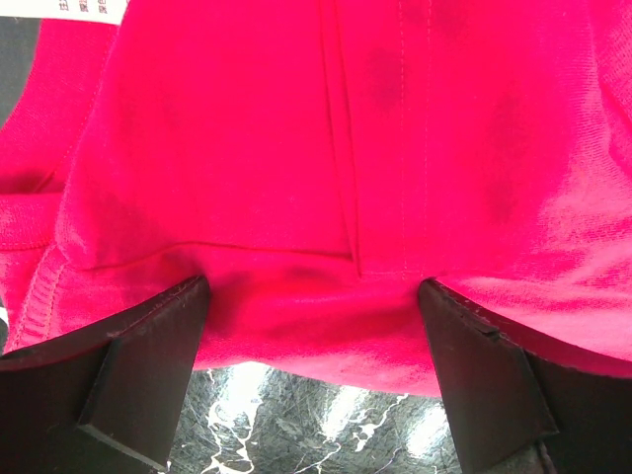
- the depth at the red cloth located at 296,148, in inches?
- 4.9in
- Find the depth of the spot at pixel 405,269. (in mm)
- 138mm
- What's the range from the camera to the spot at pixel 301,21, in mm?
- 108mm
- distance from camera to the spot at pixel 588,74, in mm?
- 110mm
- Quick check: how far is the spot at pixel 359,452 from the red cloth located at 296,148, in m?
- 0.183m
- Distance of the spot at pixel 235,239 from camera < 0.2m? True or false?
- True
